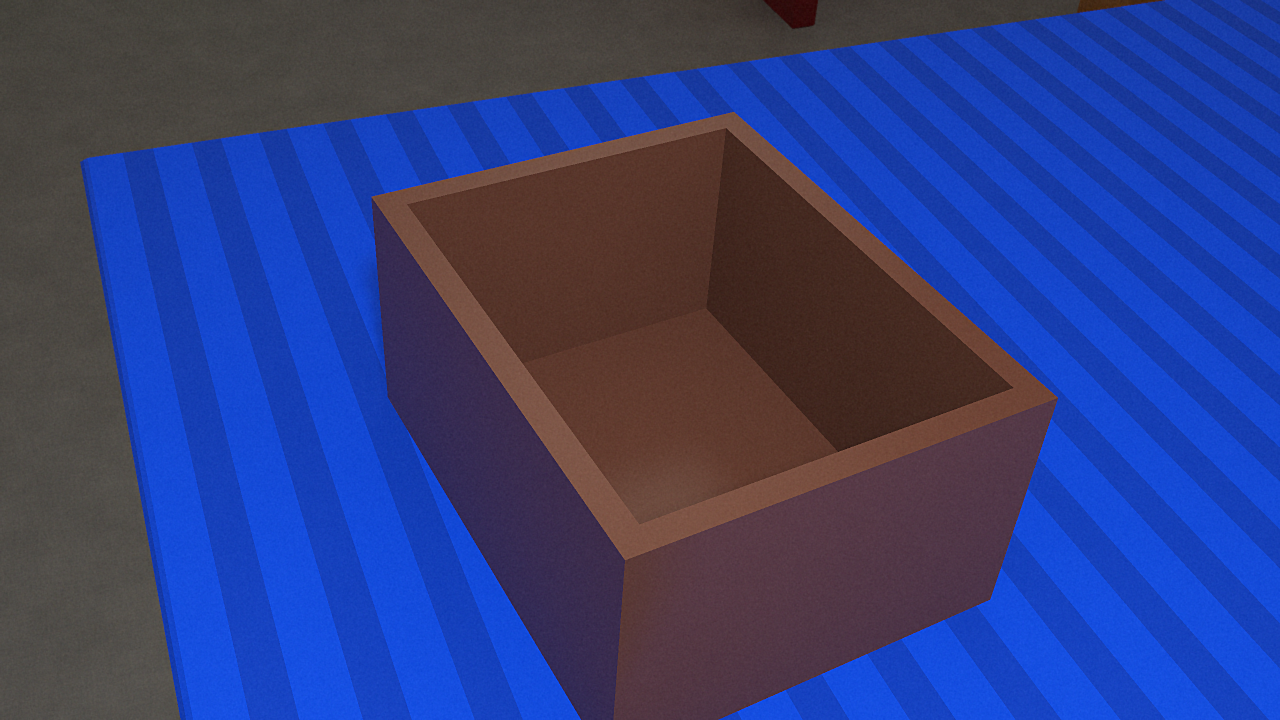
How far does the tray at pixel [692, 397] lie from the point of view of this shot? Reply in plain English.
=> Seen from the camera, the tray at pixel [692, 397] lies at a depth of 28.6 cm.
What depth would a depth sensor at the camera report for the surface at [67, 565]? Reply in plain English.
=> The surface at [67, 565] has a depth from the camera of 129.8 cm.
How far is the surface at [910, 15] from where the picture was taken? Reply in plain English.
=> From the viewpoint of this photo, the surface at [910, 15] is 231.8 cm away.
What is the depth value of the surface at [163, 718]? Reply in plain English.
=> The image puts the surface at [163, 718] at a depth of 117.5 cm.
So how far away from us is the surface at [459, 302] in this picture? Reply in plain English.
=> The distance between the camera and the surface at [459, 302] comes out to 23.0 cm.
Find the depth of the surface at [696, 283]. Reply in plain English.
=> The estimated depth of the surface at [696, 283] from the camera is 30.3 cm.
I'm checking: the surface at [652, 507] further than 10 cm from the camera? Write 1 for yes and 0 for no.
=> 1
